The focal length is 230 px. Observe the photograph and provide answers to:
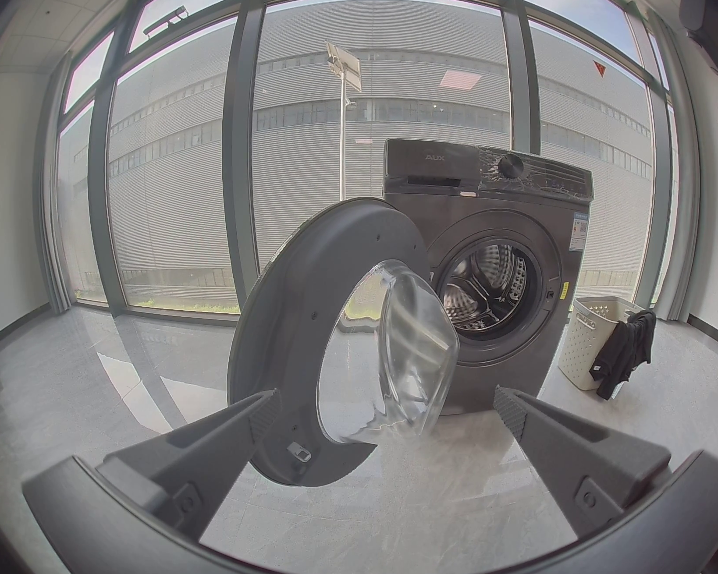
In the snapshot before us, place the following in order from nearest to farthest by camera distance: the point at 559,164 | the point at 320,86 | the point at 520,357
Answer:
the point at 559,164
the point at 520,357
the point at 320,86

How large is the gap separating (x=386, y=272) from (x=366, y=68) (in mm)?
1219

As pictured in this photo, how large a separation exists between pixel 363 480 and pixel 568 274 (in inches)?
32.99

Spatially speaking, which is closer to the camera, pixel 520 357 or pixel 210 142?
pixel 520 357

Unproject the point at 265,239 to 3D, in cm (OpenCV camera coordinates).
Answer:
(-53.1, -26.3, 124.0)

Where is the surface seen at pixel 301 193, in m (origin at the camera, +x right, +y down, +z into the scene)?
(-0.310, -0.486, 1.134)

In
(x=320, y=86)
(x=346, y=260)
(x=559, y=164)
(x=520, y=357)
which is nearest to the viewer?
(x=346, y=260)

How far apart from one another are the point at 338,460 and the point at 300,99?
1.429 metres

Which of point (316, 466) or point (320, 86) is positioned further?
point (320, 86)

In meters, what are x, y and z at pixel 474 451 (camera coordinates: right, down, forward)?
(0.349, 0.526, 0.570)

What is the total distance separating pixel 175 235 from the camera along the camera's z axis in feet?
4.024

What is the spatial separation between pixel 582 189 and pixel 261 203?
1.386 m

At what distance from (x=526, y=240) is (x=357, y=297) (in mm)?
506

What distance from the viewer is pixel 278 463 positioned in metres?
0.202

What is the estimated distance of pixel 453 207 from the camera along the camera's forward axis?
0.476 metres

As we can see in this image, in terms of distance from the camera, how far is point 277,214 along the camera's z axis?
3.889ft

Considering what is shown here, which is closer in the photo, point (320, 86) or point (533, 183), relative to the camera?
point (533, 183)

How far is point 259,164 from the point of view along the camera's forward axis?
1099mm

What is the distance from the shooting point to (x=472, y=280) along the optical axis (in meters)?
0.814

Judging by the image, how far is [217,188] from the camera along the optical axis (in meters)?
1.084

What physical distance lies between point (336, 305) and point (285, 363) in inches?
3.02

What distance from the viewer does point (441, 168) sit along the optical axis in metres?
0.441

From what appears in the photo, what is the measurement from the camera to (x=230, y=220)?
1.064 metres
